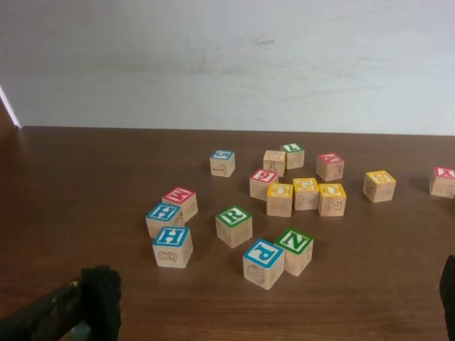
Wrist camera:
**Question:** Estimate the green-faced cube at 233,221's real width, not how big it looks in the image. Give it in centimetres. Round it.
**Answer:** ~4 centimetres

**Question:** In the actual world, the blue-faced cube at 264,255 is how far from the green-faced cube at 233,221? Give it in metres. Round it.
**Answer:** ~0.06 metres

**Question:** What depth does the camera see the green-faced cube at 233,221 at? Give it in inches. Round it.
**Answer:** ~13 inches

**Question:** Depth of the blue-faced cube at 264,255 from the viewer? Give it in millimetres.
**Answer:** ~292 millimetres

